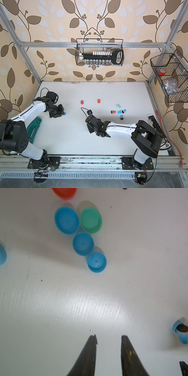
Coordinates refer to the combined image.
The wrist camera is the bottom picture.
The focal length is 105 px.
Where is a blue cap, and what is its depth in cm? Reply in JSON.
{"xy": [66, 219], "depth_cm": 12.0}
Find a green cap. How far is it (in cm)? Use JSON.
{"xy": [90, 220], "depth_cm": 12.6}
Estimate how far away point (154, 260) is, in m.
0.174
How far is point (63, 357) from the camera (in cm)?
18.3
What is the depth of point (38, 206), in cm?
11.1
